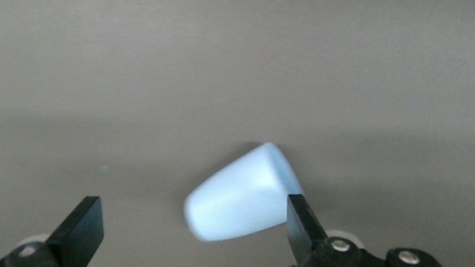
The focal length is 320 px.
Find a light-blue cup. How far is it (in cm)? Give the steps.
Position in the image: (242, 203)
Edges: (224, 168), (258, 230)
Size in the image = sqrt((258 - 224)**2 + (230 - 168)**2) = 71 px
Physical size ~ 7.3 cm
Distance from the camera = focal length * physical size / size in the image = 320 * 7.3 / 71 = 32.9 cm
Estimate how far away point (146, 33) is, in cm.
36.8
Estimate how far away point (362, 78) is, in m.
0.340
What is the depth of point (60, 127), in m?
0.394
